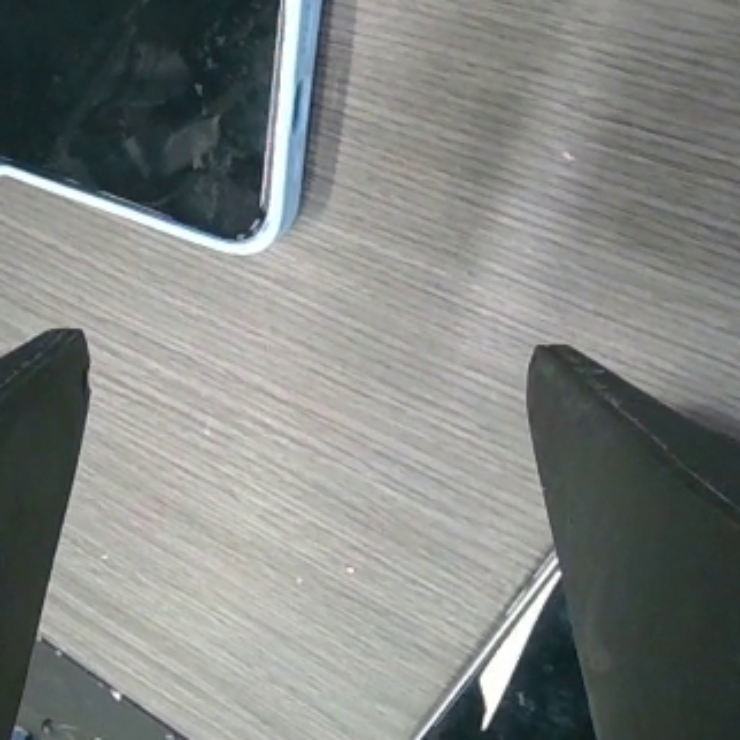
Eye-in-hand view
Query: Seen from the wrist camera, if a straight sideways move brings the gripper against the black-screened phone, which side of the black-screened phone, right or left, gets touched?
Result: right
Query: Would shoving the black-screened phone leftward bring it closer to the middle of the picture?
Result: no
